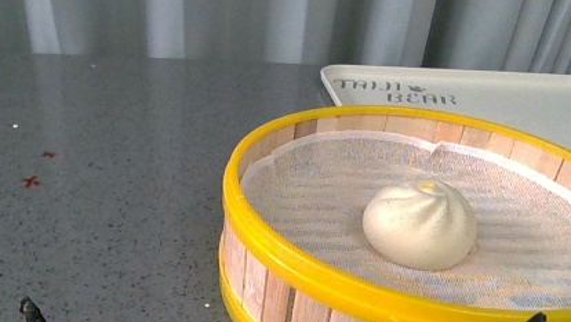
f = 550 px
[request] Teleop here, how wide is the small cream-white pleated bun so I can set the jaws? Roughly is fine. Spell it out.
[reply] six centimetres
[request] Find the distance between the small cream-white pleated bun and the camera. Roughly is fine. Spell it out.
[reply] twenty-eight centimetres
